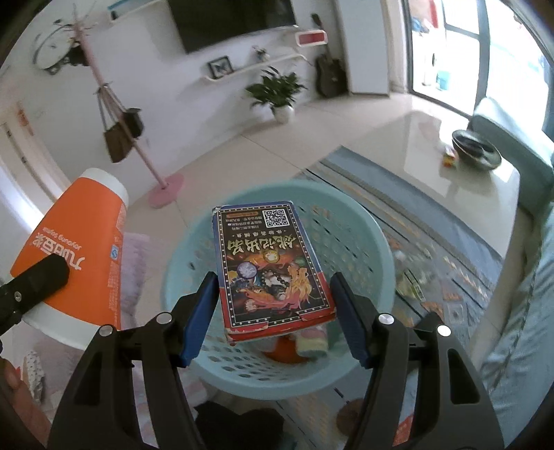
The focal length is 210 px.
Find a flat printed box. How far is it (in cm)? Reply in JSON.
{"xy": [270, 267], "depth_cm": 12.1}
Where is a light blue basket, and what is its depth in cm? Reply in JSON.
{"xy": [367, 239], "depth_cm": 21.5}
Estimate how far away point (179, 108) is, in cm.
137.4
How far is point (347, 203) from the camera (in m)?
0.233
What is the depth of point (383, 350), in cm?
6.1
